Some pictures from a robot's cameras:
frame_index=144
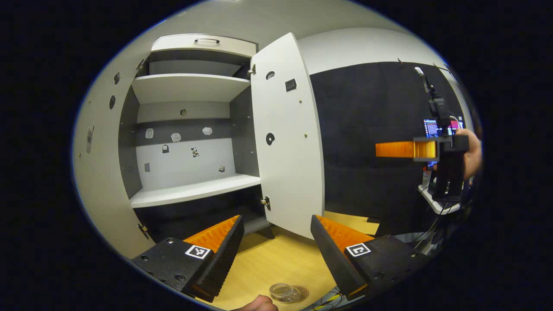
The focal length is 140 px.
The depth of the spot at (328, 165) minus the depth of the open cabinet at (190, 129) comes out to 0.47 m.
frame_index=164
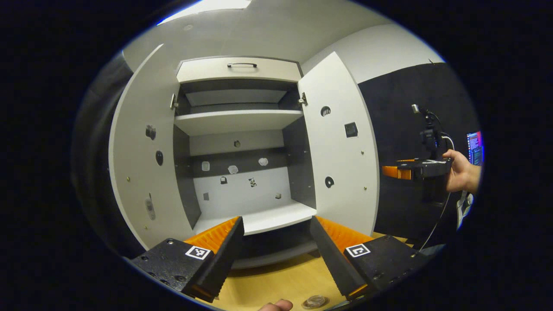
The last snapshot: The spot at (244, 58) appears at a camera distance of 0.42 m.
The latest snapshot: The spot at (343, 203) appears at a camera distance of 0.35 m.
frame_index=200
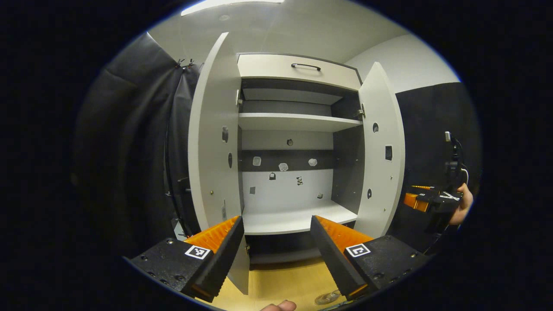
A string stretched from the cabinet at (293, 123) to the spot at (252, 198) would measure 0.46 m.
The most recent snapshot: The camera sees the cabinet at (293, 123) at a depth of 0.53 m.
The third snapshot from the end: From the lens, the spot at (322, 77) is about 1.29 m away.
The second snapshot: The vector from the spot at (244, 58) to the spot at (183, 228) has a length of 0.72 m.
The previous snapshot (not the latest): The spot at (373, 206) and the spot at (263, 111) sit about 0.47 m from each other.
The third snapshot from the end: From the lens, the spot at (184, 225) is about 0.42 m away.
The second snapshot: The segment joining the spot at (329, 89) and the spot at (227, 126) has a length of 0.43 m.
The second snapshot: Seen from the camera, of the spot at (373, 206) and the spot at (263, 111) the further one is the spot at (263, 111).
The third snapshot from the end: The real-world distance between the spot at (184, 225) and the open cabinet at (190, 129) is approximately 0.50 m.
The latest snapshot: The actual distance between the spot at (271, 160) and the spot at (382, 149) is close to 0.50 m.
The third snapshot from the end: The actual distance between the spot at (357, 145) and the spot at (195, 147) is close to 1.32 m.
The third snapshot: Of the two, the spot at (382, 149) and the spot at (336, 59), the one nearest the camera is the spot at (382, 149).
